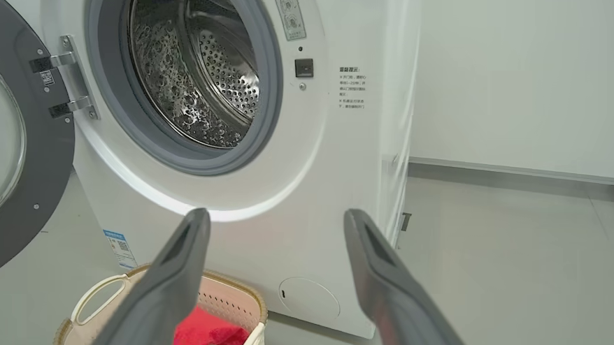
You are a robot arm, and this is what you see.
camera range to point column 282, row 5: 420 mm
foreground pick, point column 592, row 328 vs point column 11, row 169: point column 11, row 169
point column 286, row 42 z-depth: 436 mm
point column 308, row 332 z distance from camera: 647 mm
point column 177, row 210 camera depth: 599 mm
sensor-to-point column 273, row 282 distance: 607 mm
